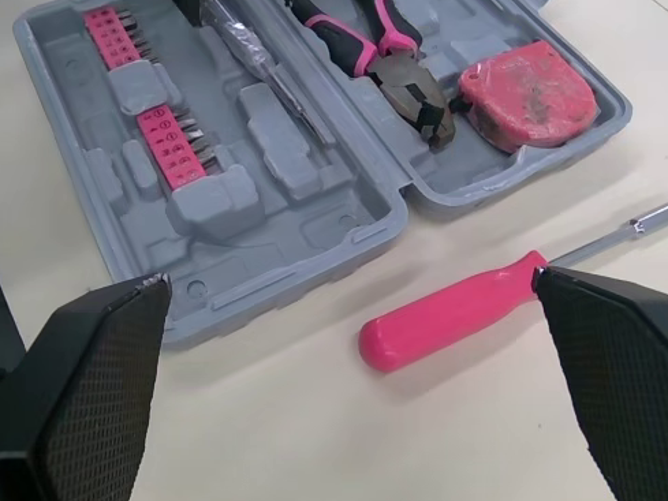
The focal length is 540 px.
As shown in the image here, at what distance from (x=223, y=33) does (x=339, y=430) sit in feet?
0.675

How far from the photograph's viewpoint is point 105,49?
25.6 centimetres

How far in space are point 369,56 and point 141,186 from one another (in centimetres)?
12.7

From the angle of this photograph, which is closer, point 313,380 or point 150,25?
point 313,380

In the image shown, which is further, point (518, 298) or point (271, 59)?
point (271, 59)

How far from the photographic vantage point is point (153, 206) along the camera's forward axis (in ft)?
0.733

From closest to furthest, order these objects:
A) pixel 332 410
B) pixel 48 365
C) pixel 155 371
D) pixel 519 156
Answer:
pixel 48 365, pixel 155 371, pixel 332 410, pixel 519 156

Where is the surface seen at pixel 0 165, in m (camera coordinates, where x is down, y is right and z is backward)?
(-0.039, -0.155, -0.237)

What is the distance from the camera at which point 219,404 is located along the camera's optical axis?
0.632 feet

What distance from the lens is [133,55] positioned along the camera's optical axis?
0.257m

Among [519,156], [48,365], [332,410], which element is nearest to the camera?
[48,365]

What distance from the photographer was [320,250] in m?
0.229

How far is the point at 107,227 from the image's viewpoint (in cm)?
21.1

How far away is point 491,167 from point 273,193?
0.338 ft

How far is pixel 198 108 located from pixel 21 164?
86 millimetres

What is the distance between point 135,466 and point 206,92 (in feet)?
0.691

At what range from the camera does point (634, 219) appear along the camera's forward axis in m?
0.242

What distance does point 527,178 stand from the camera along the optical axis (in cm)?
25.4

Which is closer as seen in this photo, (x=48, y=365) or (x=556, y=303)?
(x=48, y=365)

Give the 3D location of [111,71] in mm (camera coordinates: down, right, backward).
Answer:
(-86, -107, -248)

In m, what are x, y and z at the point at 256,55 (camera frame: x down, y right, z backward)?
(-0.098, -0.039, -0.264)

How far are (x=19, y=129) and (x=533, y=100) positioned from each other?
0.808ft

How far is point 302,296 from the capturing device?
0.218 metres
